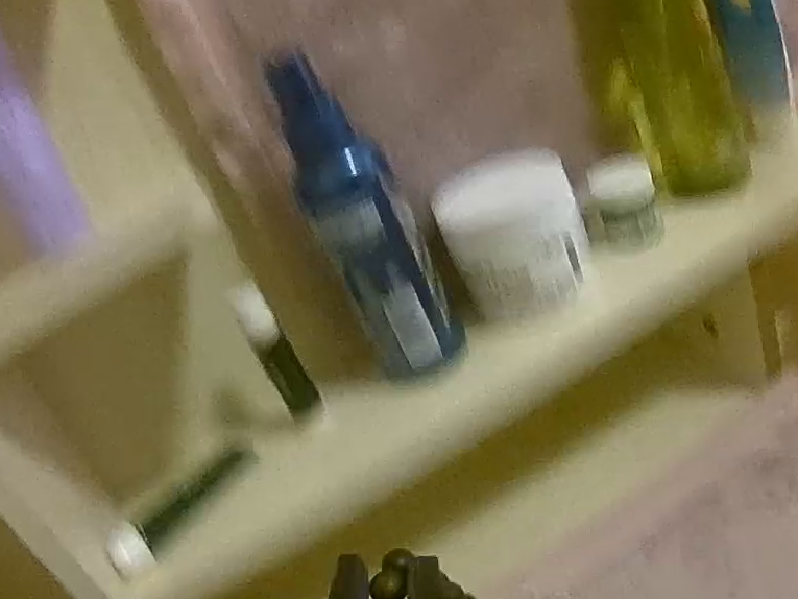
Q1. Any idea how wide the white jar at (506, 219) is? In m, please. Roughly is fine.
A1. 0.06m

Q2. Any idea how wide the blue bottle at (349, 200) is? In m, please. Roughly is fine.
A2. 0.04m

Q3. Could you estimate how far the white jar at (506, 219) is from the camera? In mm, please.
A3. 310mm

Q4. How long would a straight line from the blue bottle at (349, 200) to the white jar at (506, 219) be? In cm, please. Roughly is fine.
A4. 7cm

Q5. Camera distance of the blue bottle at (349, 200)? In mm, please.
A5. 292mm

